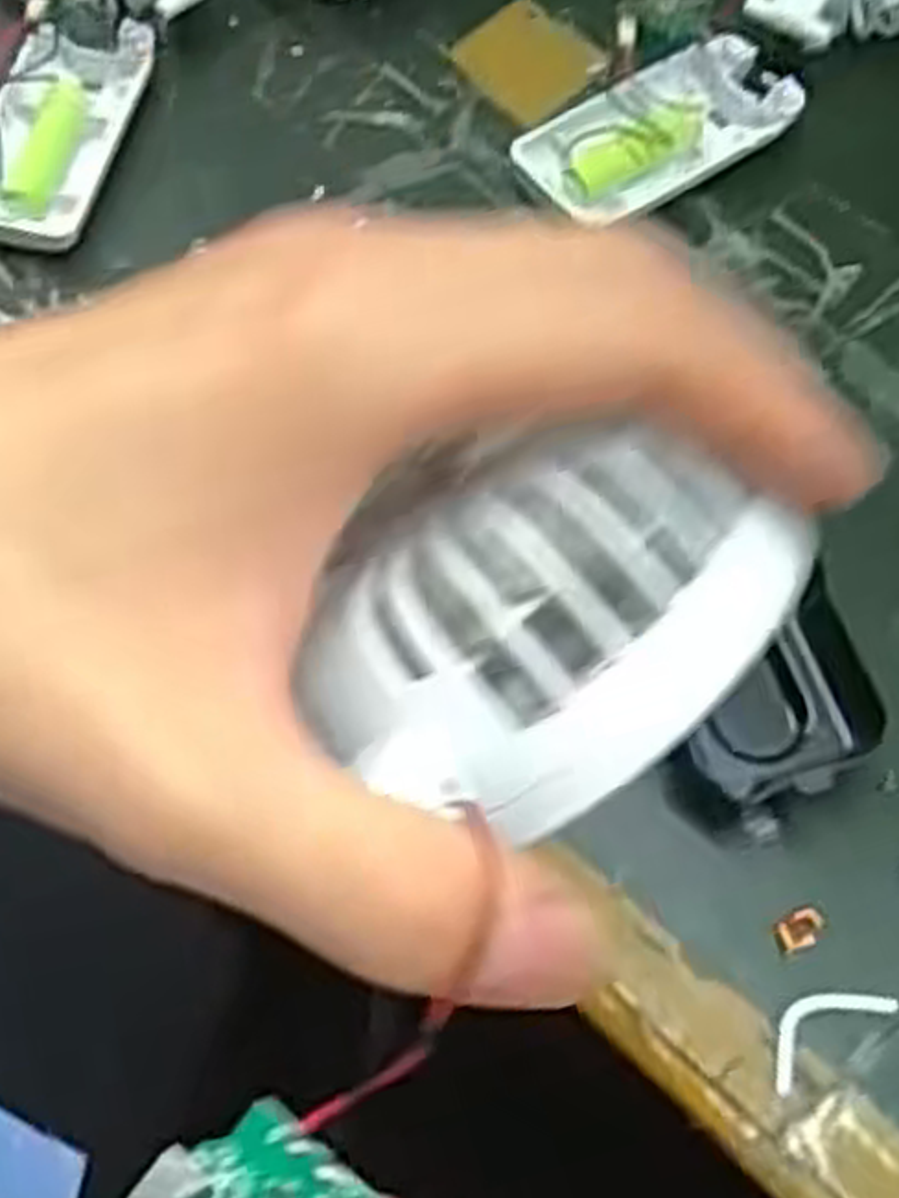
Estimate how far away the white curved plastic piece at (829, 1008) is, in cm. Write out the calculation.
Edge pixels: (775, 1091), (897, 998)
Actual size ≈ 3.7 cm
Apparent size = √((897 − 775)² + (1091 − 998)²) = 153 px
Focal length ≈ 1430 px
Distance = focal length × actual size / apparent size = 1430 × 3.7 / 153 = 34.6 cm
